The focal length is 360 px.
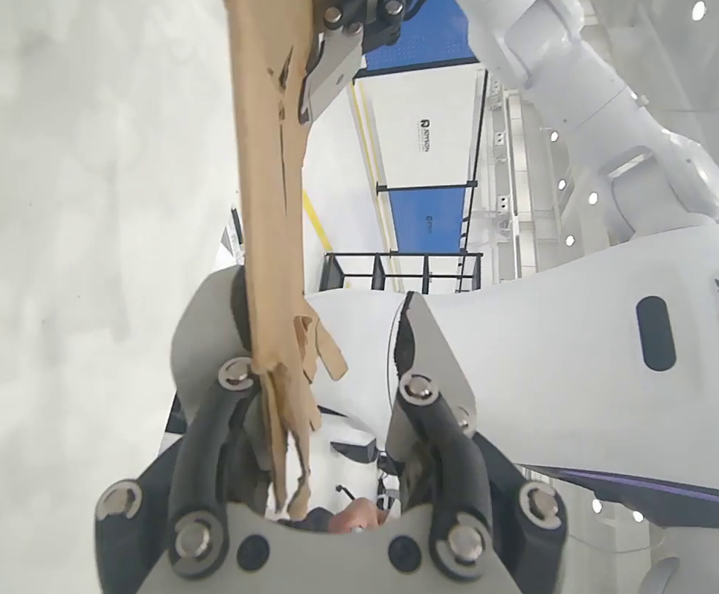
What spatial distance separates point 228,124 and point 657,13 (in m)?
6.288

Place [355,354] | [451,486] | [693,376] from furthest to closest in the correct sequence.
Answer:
[355,354] > [693,376] > [451,486]

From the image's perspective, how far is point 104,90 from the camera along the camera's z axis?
0.835 feet

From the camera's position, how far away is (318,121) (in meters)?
2.407

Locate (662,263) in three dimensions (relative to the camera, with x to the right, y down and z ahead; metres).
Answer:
(0.288, -0.032, 0.345)

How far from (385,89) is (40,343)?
11.939 feet

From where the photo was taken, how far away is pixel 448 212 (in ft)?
12.540

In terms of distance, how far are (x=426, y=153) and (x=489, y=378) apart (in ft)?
11.660

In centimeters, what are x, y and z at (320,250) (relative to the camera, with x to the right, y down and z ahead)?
(-28.0, -33.4, 254.3)

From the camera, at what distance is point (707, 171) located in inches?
16.29

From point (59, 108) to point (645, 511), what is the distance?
23.60 inches

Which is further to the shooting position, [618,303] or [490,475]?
[618,303]

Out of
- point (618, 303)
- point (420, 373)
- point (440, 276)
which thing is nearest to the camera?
point (420, 373)

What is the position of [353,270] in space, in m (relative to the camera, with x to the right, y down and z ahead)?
(-0.049, -0.223, 3.000)

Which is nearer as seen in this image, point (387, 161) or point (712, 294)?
point (712, 294)

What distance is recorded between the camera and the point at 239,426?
79 mm

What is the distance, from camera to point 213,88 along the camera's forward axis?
0.394 metres

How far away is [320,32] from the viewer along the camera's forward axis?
0.185 meters

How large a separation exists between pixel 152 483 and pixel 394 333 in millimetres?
397

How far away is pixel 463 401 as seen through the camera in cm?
9.3

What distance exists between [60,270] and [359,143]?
353.6 cm

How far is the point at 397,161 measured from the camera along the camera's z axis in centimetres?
368.9

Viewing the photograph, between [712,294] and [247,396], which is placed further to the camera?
[712,294]
